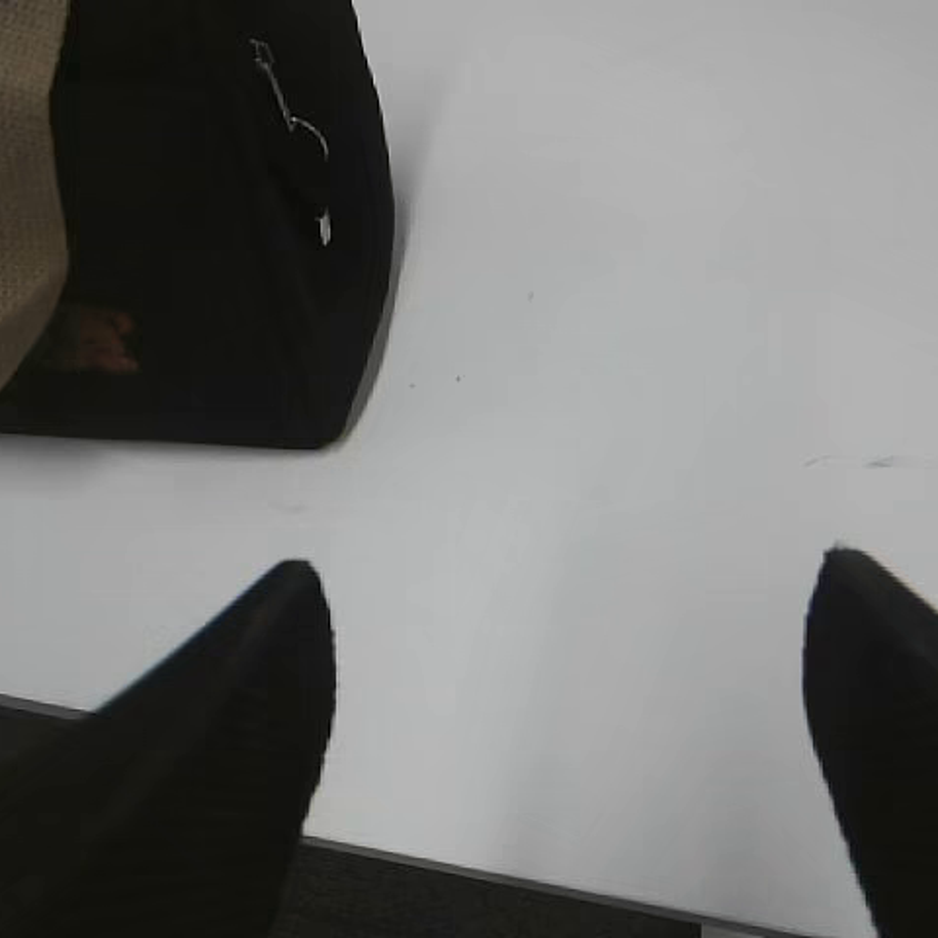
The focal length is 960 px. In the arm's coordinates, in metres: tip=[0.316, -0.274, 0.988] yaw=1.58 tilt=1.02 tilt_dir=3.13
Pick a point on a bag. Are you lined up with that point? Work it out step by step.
Bag: at (221, 155)
Where the gripper would land if lowered straight down: (547, 907)
Error right in the picture ≈ -0.098 m
Error up in the picture ≈ 0.186 m
Picture right, in the arm's axes = (cos(yaw), sin(yaw)) = (cos(1.58), sin(1.58)) = (-0.009, 1.000)
Picture up, in the arm's axes = (-sin(yaw), cos(yaw)) = (-1.000, -0.009)
Move = error right * picture right + error up * picture up = -0.098 * (-0.009, 1.000) + 0.186 * (-1.000, -0.009) = (-0.185, -0.100) m
Target = tip + move = (0.316, -0.274) + (-0.185, -0.100) = (0.131, -0.374) m
Length of the move = sqrt((-0.185)^2 + (-0.100)^2) = 0.210 m
Lined up (within 0.02 m)? 0.210 >= 0.02, so no
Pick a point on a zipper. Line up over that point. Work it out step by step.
Zipper: at (264, 59)
Where the gripper would land if lowered straight down: (547, 907)
Error right in the picture ≈ -0.090 m
Error up in the picture ≈ 0.220 m
Picture right, in the arm's axes = (cos(yaw), sin(yaw)) = (cos(1.58), sin(1.58)) = (-0.009, 1.000)
Picture up, in the arm's axes = (-sin(yaw), cos(yaw)) = (-1.000, -0.009)
Move = error right * picture right + error up * picture up = -0.090 * (-0.009, 1.000) + 0.220 * (-1.000, -0.009) = (-0.219, -0.092) m
Target = tip + move = (0.316, -0.274) + (-0.219, -0.092) = (0.097, -0.366) m
Length of the move = sqrt((-0.219)^2 + (-0.092)^2) = 0.238 m
Lined up before moving (within 0.02 m)? 0.238 >= 0.02, so no
